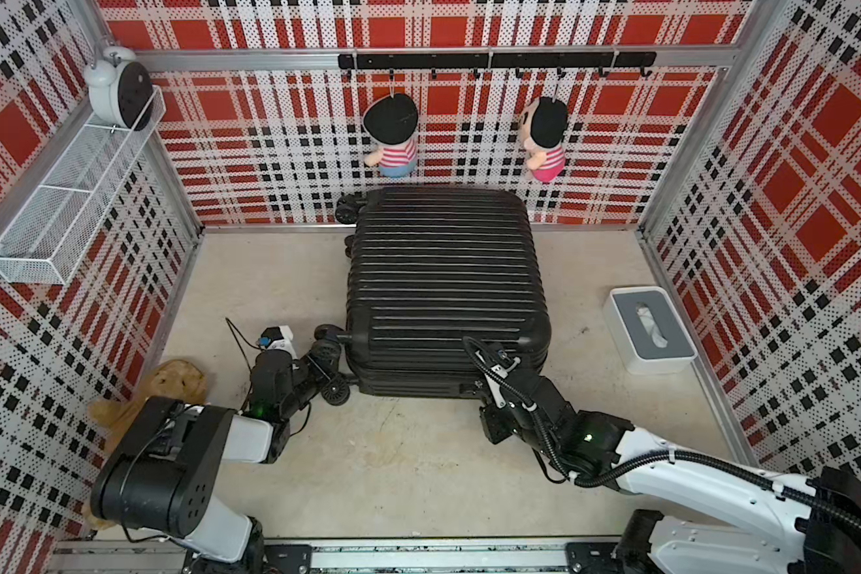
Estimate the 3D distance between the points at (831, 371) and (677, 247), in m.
0.462
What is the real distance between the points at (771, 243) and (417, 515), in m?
0.799
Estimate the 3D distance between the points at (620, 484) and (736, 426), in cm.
56.7
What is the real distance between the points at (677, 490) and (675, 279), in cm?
79.1
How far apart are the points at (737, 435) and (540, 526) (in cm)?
46.3
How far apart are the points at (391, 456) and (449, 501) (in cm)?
12.6
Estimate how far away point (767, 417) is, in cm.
88.1
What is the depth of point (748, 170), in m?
0.927
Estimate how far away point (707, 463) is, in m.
0.506
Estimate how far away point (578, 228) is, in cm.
128.6
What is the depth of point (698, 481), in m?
0.499
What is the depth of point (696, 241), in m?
1.090
